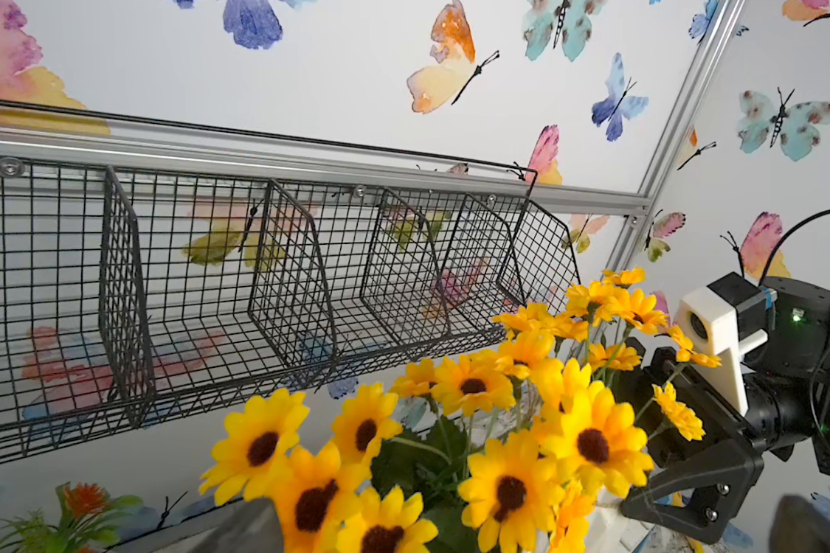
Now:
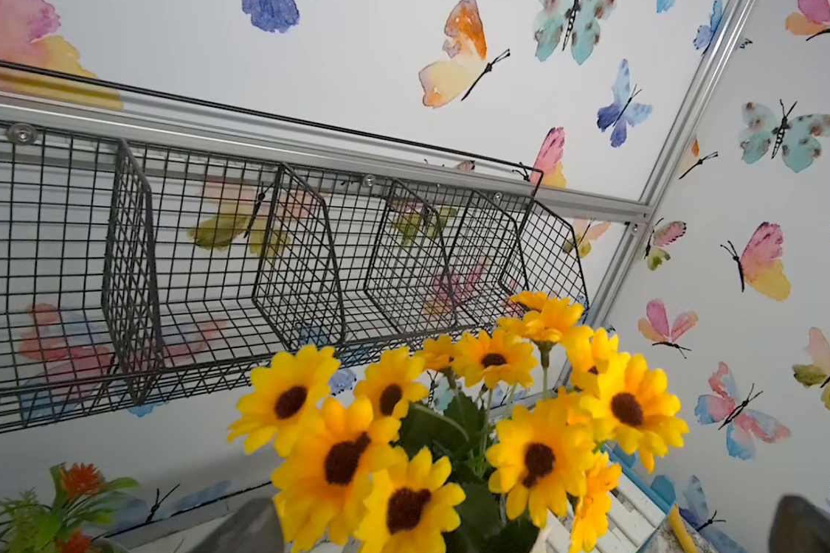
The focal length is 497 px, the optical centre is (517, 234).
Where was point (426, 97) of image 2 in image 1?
[415, 103]
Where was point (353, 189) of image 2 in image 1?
[344, 200]
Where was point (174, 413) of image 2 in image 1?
[174, 429]
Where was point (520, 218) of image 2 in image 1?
[515, 219]
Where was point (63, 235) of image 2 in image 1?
[57, 262]
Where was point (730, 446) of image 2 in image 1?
hidden
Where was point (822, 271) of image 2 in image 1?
[822, 261]
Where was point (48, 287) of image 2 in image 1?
[45, 313]
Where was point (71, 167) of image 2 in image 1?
[60, 196]
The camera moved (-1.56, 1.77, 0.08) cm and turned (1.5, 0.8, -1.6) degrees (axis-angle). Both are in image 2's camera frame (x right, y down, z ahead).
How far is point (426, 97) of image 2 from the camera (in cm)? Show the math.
In image 1: (415, 103)
Lens distortion: small, but non-square pixels can throw off triangulation
Estimated depth ≈ 53.0 cm
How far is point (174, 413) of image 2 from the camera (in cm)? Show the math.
In image 1: (174, 429)
Lens distortion: small, but non-square pixels can throw off triangulation
Estimated depth ≈ 49.2 cm
